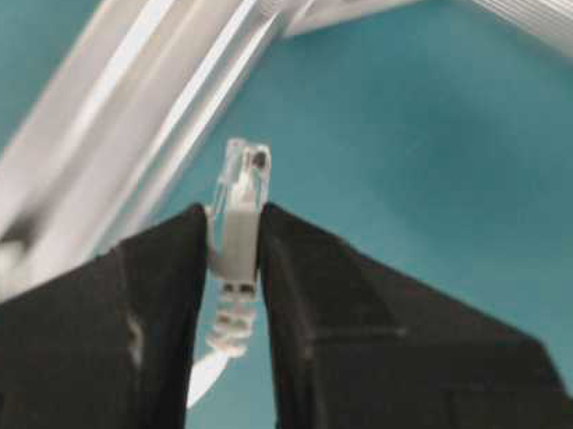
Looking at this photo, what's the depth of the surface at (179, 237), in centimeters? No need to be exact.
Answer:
13 cm
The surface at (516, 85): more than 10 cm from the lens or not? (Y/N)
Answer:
Y
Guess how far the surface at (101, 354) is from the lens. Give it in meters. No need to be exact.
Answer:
0.08 m
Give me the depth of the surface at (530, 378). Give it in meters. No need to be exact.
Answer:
0.08 m
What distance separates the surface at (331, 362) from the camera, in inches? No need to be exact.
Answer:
3 in
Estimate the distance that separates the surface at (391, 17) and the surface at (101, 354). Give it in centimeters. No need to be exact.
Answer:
16 cm
